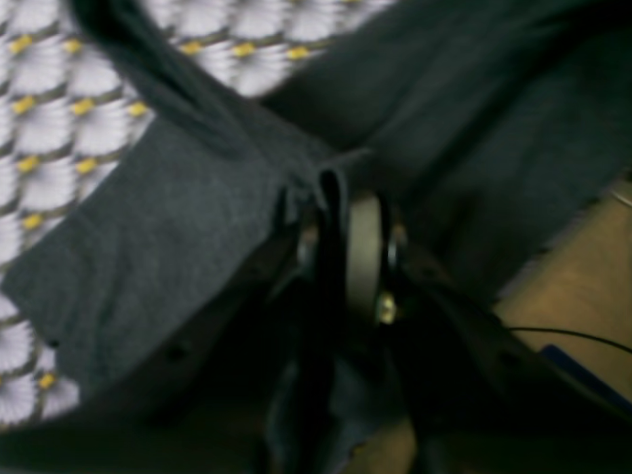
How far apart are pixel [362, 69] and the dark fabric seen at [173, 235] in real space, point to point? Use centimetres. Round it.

Around 12cm

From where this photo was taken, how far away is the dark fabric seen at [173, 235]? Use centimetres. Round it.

Around 18cm

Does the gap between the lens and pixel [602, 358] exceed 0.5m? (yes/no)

Yes

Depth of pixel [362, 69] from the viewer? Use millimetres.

Around 179mm

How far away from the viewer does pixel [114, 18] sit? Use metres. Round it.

Around 0.19m

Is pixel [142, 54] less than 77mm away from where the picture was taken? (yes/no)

No

